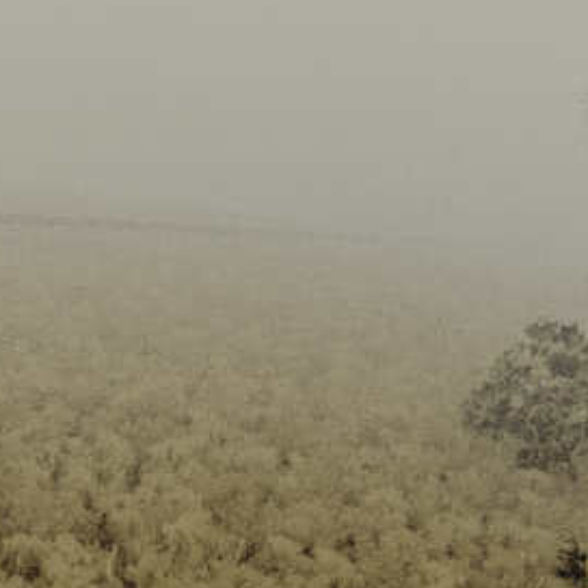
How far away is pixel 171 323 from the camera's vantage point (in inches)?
728

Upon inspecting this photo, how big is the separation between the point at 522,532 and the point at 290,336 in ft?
33.0

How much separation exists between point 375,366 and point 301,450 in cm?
560

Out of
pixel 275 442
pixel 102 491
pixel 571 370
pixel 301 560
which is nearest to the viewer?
pixel 301 560

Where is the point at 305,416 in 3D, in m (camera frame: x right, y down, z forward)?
(0.23, 2.24, 12.29)

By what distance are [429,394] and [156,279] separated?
1081 cm

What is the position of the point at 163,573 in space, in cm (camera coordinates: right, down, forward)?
(-137, 297, 713)

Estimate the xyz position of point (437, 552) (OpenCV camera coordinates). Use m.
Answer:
(1.95, 3.52, 8.98)

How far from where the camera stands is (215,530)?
8583 millimetres

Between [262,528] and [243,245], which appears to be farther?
[243,245]

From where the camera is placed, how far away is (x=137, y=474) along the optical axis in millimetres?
10223

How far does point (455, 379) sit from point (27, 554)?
40.8 feet

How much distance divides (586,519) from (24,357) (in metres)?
10.9

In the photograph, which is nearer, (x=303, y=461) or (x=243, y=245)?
(x=303, y=461)

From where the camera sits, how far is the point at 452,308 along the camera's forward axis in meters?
27.6

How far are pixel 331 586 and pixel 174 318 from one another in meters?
11.5

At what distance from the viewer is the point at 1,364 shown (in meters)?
14.0

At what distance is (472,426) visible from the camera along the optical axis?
13299 millimetres

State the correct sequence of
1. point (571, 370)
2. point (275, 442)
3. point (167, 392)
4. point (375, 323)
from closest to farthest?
1. point (275, 442)
2. point (571, 370)
3. point (167, 392)
4. point (375, 323)

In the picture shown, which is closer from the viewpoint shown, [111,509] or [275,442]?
[111,509]
